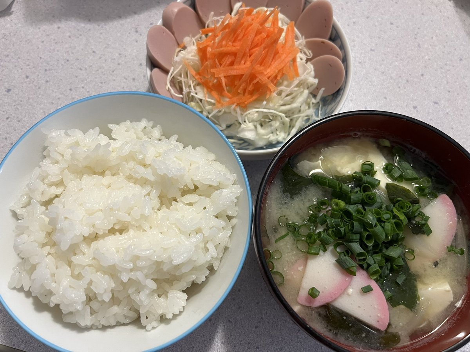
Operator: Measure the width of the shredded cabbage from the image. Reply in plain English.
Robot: 94 mm
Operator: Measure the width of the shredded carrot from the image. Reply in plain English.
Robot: 64 mm
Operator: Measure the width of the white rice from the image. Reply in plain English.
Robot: 100 mm
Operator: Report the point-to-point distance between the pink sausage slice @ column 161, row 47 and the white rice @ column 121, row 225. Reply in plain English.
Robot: ~116 mm
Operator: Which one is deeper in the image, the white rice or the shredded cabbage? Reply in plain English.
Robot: Looks like the shredded cabbage.
